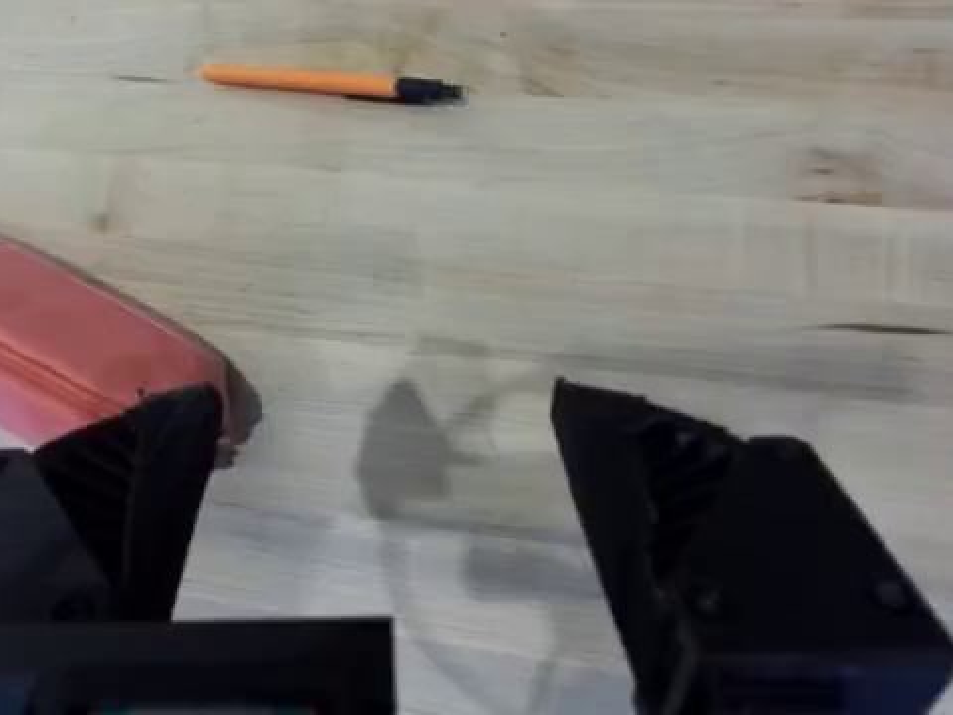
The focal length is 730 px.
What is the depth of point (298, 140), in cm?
39.7
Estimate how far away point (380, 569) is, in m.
0.374
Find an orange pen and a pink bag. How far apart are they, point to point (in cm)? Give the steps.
Orange pen: at (406, 90), depth ≈ 37.2 cm
Pink bag: at (36, 346), depth ≈ 32.3 cm
Offset across the image ≈ 21.1 cm
Depth offset = 37.2 − 32.3 = 4.9 cm
Straight-line distance = √(offset across the image² + depth offset²) = √(21.1² + 4.9²) = 21.7 cm
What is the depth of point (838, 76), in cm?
35.1
